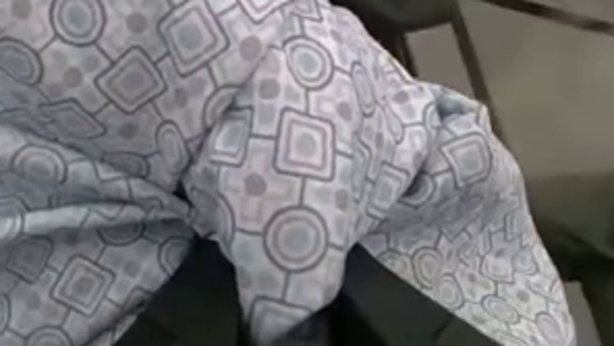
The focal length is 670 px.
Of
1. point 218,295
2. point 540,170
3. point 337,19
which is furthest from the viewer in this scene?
point 540,170

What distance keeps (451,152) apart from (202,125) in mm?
43

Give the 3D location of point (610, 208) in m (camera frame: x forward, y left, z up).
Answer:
(1.125, -0.459, -0.054)

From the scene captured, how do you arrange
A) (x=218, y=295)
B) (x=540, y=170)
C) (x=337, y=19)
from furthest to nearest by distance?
(x=540, y=170), (x=337, y=19), (x=218, y=295)

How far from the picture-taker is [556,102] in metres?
2.36

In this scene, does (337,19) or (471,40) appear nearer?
(337,19)

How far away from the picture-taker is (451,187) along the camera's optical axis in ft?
0.37

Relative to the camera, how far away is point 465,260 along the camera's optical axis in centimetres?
11.6

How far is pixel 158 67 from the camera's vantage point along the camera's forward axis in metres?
0.09

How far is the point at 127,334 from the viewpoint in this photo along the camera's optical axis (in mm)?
70

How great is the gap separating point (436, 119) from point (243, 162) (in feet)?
0.13

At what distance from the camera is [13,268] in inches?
3.61

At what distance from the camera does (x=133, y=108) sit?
0.09 m

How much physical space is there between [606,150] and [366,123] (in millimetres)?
2489

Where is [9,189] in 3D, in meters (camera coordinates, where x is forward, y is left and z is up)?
(0.092, 0.043, -0.002)

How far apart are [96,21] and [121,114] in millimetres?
13

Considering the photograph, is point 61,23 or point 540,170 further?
point 540,170

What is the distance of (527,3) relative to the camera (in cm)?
255.5

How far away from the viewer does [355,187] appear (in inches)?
3.66

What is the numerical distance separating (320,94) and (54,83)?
0.04 meters

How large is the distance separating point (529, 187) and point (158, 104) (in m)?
1.22

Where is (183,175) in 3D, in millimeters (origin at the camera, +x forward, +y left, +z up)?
(92, 17, 0)

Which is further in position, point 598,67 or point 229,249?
point 598,67
